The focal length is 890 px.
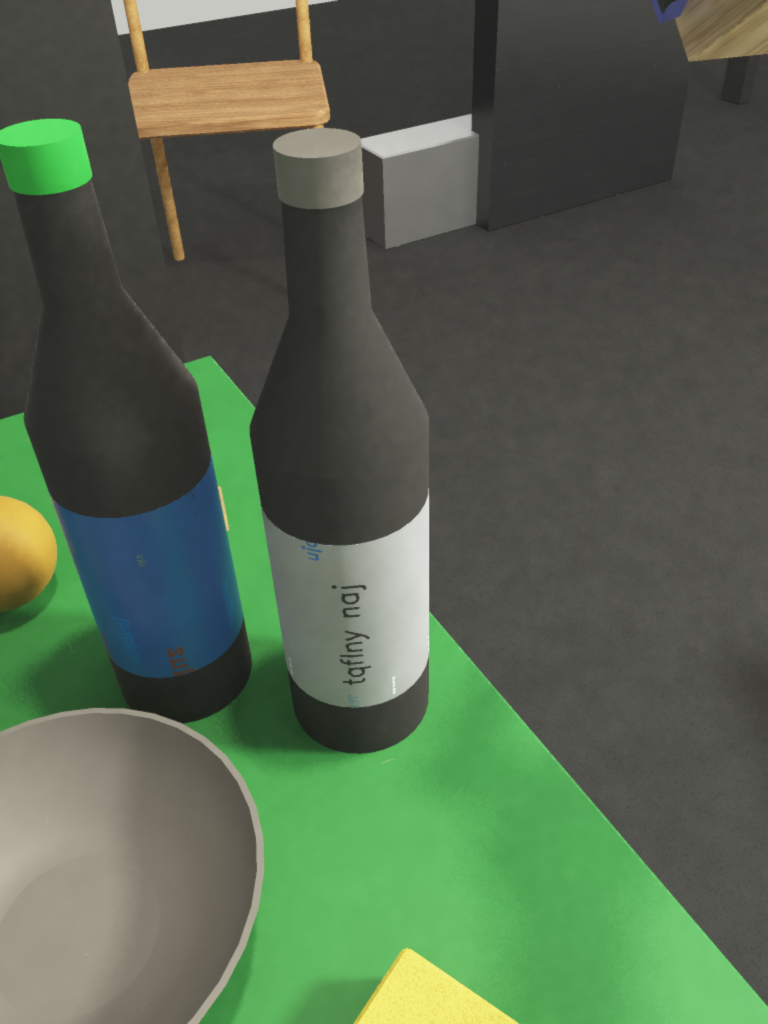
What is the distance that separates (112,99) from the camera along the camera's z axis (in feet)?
2.456

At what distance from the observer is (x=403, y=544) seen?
38.3 centimetres

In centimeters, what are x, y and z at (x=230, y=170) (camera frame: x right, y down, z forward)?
(-49.3, -109.7, 284.8)

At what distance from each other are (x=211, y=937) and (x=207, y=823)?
5.2 centimetres

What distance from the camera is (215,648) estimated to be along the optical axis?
0.463 m

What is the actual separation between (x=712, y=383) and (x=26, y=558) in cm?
160.0

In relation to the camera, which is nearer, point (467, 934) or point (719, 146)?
point (467, 934)

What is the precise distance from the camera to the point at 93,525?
1.287 ft

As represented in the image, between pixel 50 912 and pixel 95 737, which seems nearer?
pixel 50 912

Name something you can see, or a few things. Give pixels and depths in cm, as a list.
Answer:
- bottle (123, 449): 36.7 cm

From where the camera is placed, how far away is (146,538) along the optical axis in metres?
0.399

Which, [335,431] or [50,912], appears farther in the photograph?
[50,912]

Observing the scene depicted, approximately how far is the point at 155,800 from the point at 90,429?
0.619 feet

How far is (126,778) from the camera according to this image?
43.8 cm

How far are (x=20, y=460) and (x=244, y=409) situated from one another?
0.574 ft

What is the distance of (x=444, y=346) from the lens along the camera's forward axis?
77.50 inches

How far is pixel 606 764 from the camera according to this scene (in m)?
1.152

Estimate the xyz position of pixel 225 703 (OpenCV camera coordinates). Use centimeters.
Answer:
(-8.8, 10.6, 49.2)
